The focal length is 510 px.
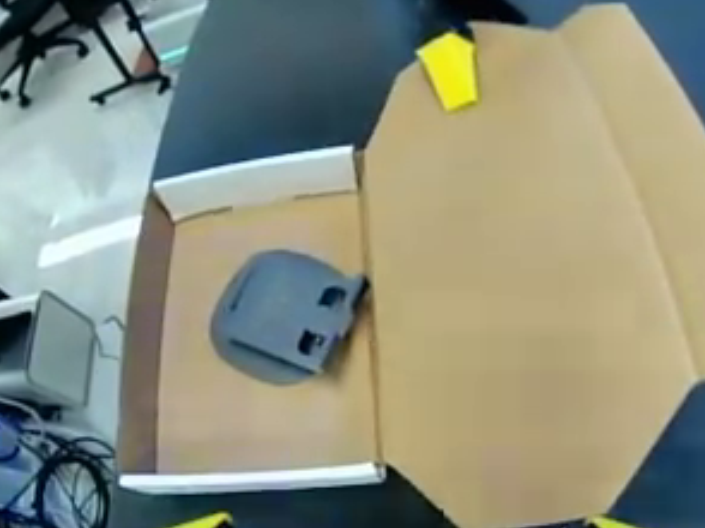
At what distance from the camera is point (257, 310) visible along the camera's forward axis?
29.3cm

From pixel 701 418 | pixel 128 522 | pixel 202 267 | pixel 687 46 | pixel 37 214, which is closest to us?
pixel 701 418

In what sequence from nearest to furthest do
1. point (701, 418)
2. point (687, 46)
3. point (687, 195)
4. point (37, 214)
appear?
point (687, 195) → point (701, 418) → point (687, 46) → point (37, 214)

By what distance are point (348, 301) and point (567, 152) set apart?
143 mm

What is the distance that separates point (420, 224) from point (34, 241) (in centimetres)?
175.0

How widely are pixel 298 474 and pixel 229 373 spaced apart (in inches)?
3.82

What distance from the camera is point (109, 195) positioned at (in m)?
1.55

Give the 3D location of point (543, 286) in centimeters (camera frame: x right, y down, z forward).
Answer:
(8.3, 0.9, 20.8)

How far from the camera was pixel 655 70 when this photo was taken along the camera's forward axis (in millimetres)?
183

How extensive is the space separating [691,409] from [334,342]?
21.5 cm

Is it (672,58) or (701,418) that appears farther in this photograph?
(672,58)

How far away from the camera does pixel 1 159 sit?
6.323 feet

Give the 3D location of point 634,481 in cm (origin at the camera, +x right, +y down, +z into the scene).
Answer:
(15.4, 11.6, 22.5)

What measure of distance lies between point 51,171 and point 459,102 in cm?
196.4

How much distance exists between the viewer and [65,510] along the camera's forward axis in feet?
3.00

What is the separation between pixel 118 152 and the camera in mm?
1658

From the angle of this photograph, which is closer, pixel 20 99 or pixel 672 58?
pixel 672 58

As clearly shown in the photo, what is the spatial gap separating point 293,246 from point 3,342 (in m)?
0.98

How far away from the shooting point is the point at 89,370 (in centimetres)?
110.0

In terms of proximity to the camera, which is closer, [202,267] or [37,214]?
[202,267]

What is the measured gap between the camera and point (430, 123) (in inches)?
10.83

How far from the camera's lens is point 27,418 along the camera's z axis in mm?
975

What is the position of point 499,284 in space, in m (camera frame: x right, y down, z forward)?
(0.067, 0.009, 0.222)
